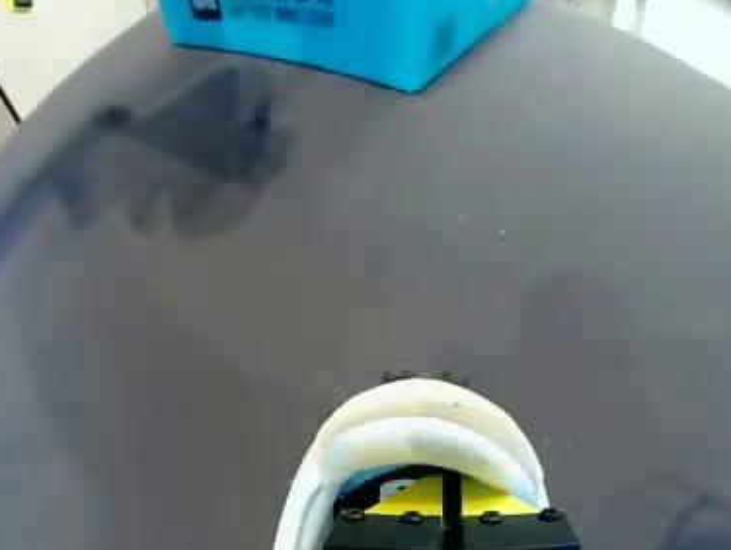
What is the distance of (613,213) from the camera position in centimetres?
24.0

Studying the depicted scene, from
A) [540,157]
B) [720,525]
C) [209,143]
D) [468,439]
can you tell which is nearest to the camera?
[468,439]

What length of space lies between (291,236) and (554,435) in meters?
0.19

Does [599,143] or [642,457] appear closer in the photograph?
[642,457]

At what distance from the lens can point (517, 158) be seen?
0.27 metres

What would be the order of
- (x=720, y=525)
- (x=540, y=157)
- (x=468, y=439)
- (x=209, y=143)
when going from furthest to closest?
1. (x=209, y=143)
2. (x=540, y=157)
3. (x=720, y=525)
4. (x=468, y=439)

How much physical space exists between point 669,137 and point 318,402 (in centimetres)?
35.9

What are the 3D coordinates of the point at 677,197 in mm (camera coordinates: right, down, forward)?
(233, -68, 245)

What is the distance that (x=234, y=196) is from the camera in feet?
0.90

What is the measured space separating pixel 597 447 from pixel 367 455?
0.457 feet

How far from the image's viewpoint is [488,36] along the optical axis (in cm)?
36.6

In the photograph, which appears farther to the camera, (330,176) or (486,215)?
(330,176)

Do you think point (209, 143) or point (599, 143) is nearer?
point (599, 143)

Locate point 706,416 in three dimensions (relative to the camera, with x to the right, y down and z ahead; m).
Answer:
(0.192, 0.078, 0.164)

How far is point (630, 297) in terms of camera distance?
20.8 centimetres

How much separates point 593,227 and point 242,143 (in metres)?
0.26

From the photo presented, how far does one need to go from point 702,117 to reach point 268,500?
0.50 m

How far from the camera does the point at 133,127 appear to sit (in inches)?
13.61

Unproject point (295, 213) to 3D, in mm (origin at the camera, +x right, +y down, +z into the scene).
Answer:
(-46, -39, 260)

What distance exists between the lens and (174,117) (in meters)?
0.34

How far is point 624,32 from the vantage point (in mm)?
395

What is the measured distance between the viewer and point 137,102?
1.222 ft

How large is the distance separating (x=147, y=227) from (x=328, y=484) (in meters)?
0.25
